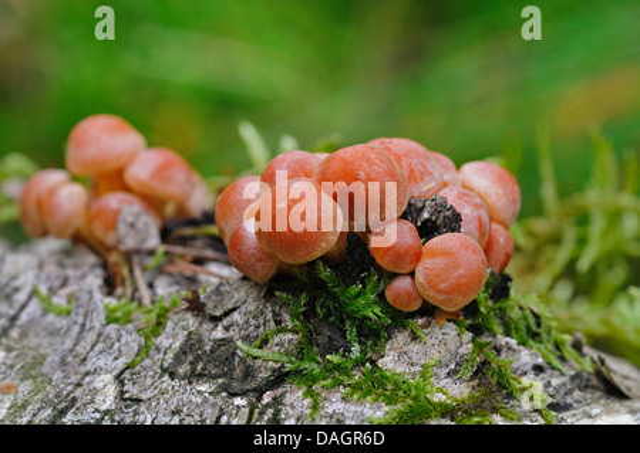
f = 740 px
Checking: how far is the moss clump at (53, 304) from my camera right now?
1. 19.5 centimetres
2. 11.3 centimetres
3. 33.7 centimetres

1. 19.5 centimetres

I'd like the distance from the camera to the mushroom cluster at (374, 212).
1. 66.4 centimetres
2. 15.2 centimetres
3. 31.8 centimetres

2. 15.2 centimetres

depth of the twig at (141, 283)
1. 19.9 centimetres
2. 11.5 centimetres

1. 19.9 centimetres

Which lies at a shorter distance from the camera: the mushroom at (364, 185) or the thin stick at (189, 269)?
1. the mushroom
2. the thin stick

1. the mushroom

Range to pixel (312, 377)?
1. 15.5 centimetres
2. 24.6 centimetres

1. 15.5 centimetres

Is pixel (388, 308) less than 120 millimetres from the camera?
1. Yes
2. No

2. No

